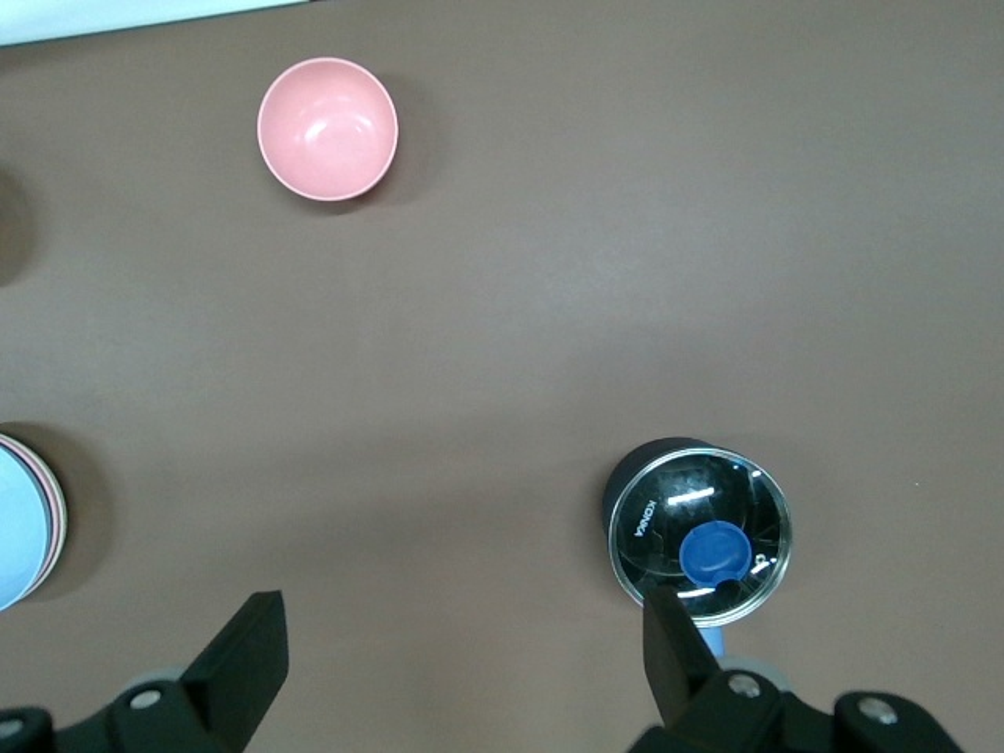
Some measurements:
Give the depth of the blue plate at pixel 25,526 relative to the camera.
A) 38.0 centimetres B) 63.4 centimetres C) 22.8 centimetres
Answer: B
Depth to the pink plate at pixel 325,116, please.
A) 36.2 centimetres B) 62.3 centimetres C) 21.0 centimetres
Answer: B
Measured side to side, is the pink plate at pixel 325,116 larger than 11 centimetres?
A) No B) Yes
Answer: B
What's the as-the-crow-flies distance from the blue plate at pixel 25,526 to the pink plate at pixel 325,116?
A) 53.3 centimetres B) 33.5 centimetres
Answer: A
